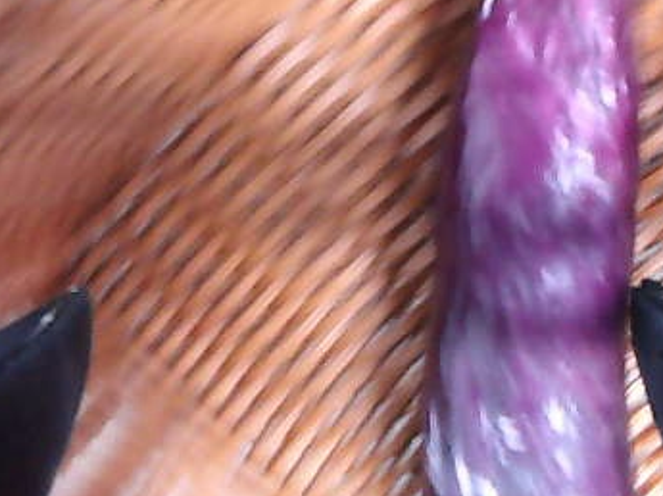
Horizontally speaking, is the eggplant seen at (550, 252) right of the tool tip? True or false?
=> True
In the end effector's frame, what's the up/down move from the current aim to the eggplant seen at (550, 252)? Tell me briefly.
=> 14 millimetres up relative to the gripper axis.
